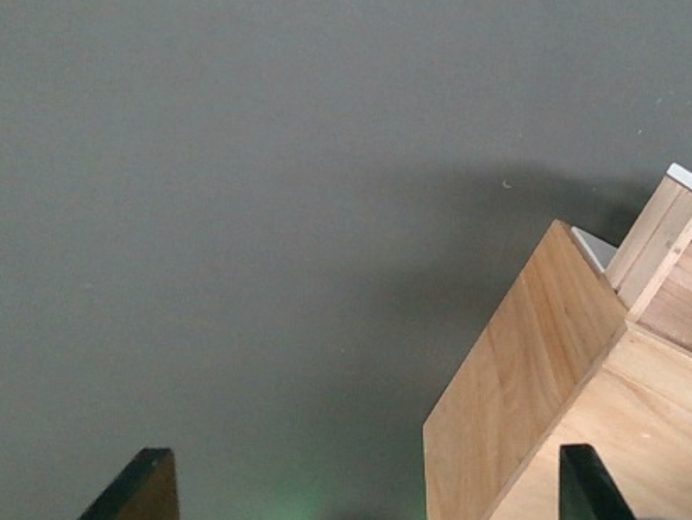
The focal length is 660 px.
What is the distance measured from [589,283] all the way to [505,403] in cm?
11.8

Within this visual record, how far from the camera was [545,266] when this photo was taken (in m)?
0.553

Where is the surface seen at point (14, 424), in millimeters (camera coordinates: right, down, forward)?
(-337, 167, 709)

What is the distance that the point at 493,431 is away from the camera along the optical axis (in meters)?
0.507

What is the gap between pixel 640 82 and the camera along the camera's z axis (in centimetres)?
53.1

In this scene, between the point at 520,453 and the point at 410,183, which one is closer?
the point at 520,453

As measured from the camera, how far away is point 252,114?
56.6cm

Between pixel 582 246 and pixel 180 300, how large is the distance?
0.373m

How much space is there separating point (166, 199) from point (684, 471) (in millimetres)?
468

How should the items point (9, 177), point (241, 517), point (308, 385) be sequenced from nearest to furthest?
point (9, 177), point (308, 385), point (241, 517)

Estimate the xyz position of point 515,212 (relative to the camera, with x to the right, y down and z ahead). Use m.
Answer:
(0.154, -0.043, 0.583)

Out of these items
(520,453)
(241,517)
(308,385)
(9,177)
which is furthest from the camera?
(241,517)

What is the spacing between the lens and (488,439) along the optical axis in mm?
508

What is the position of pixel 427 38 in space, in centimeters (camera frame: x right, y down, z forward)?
(6.7, -18.3, 53.1)

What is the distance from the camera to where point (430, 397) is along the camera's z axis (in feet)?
2.179

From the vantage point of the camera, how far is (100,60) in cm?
55.8

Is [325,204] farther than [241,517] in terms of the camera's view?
No

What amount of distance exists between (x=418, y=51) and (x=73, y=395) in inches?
18.85

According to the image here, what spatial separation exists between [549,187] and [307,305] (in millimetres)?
251

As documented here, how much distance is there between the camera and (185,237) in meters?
0.615

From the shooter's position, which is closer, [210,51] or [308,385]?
[210,51]

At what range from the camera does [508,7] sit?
0.516 metres

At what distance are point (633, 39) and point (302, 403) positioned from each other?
1.512 feet
